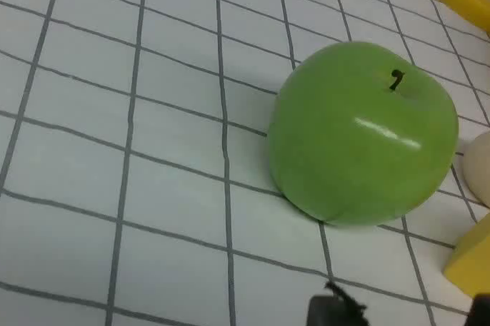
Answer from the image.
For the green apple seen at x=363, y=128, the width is 8 centimetres.
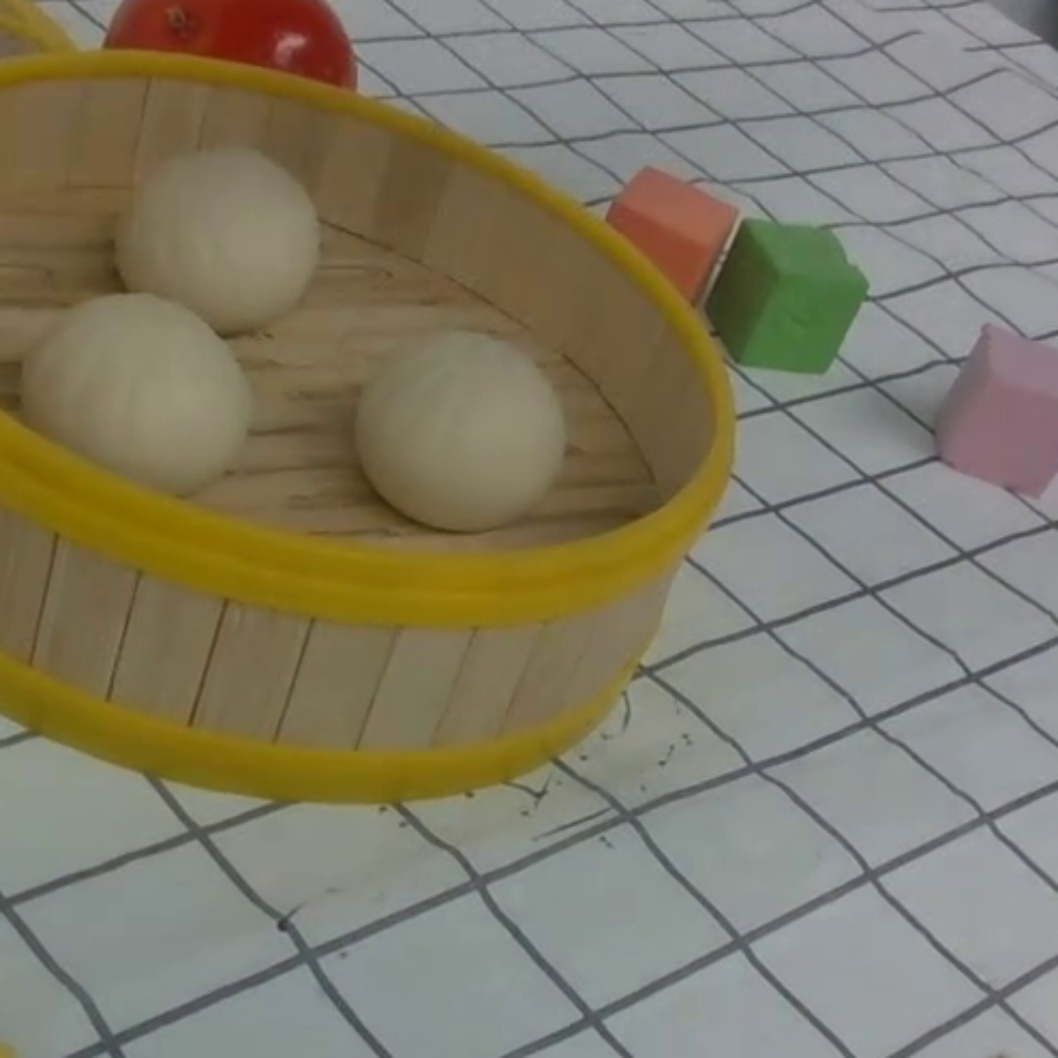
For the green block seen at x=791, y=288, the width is 5 centimetres.
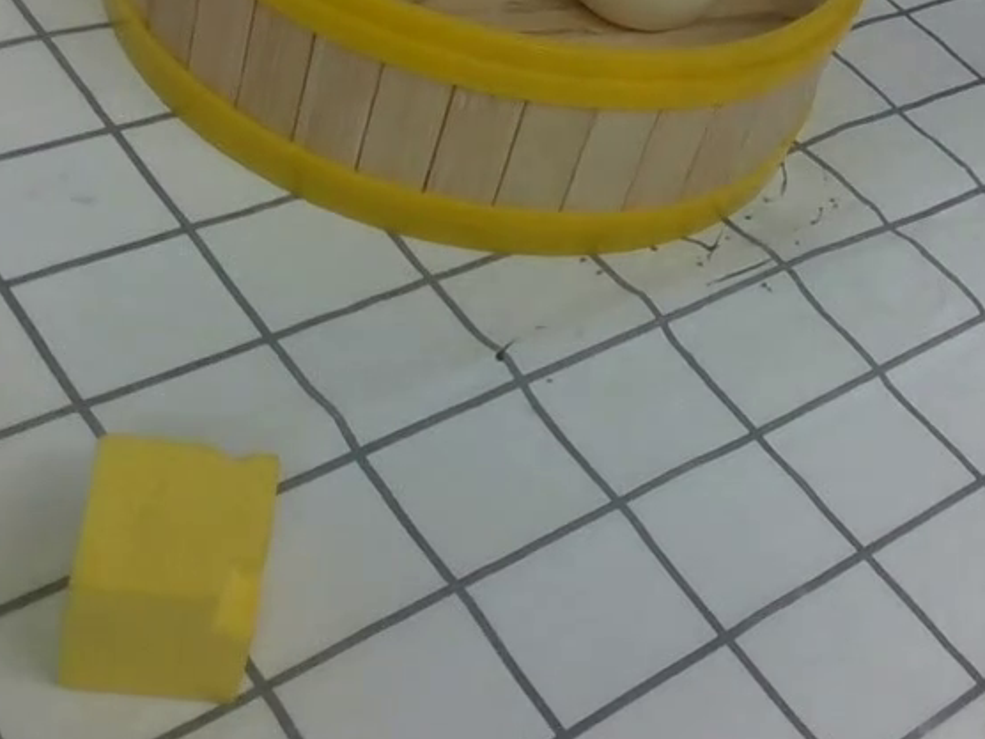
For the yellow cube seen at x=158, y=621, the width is 3 centimetres.
